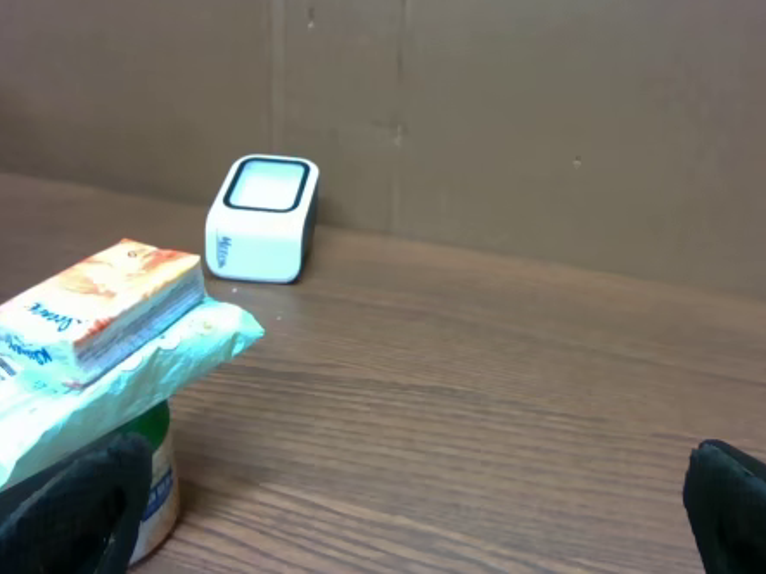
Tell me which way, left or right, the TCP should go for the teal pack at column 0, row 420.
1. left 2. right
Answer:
1.
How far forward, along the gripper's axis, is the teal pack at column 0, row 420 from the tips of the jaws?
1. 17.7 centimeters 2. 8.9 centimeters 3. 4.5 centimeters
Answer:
2.
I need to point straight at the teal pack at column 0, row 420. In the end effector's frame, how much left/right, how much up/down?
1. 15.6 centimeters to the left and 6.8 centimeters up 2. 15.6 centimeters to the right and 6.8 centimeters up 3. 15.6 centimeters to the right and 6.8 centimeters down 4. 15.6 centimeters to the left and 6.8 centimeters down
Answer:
4.
